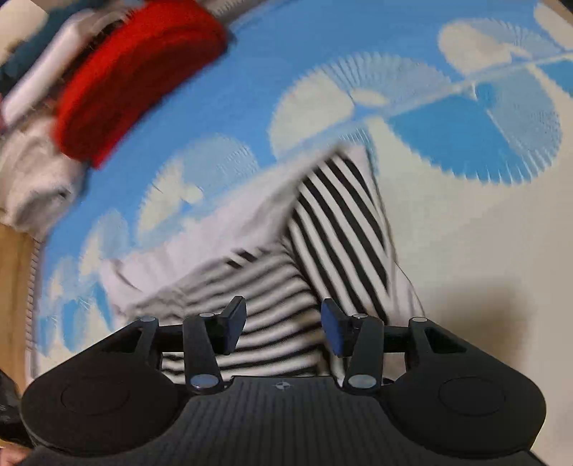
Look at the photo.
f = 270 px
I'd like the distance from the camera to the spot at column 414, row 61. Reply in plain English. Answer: Roughly 0.290 meters from the viewpoint.
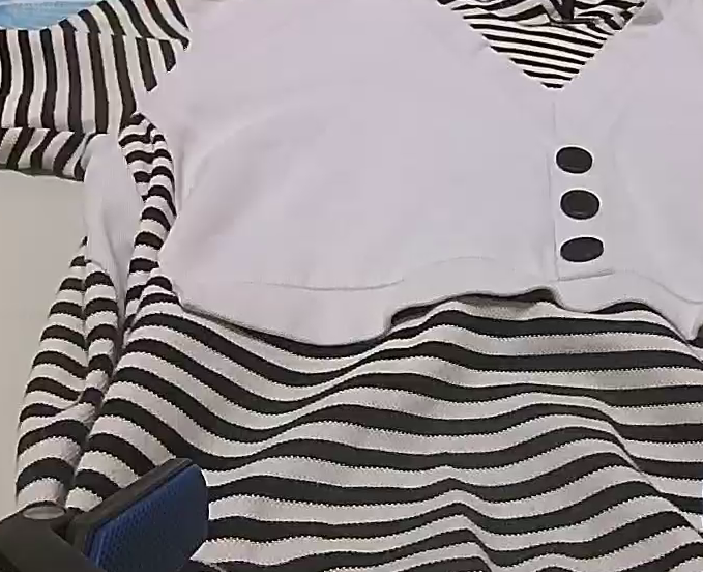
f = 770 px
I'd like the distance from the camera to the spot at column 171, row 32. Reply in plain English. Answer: Roughly 0.489 meters from the viewpoint.
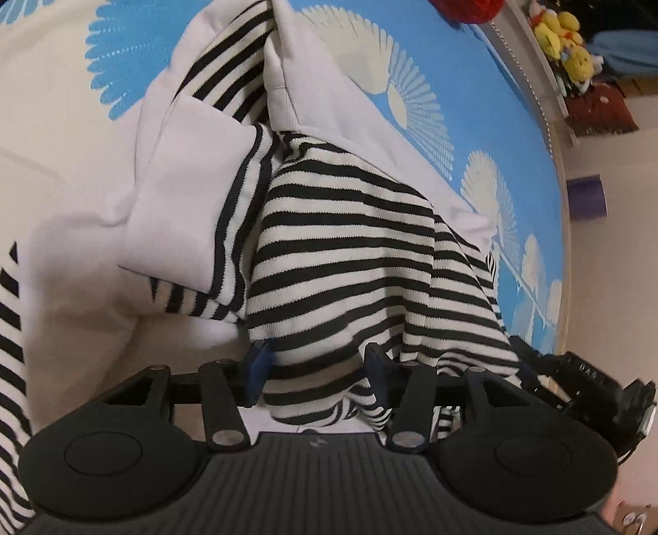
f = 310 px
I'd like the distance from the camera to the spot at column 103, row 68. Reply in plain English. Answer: Roughly 0.106 meters from the viewpoint.
